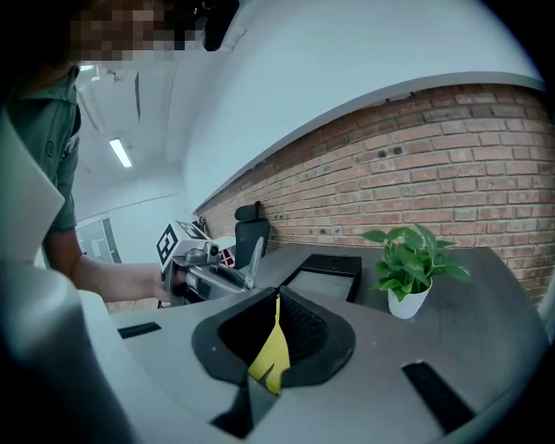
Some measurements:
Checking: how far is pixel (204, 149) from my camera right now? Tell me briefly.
It's roughly 5.0 ft from the lens.
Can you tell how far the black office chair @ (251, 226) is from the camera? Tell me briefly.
Approximately 3.6 ft.
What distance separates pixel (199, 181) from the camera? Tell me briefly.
Somewhere near 6.5 ft.
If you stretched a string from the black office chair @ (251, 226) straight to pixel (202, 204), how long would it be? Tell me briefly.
That's roughly 5.9 ft.
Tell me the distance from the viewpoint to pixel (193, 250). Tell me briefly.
Approximately 0.6 ft.
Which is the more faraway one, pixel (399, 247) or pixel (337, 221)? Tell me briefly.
Pixel (337, 221) is deeper.
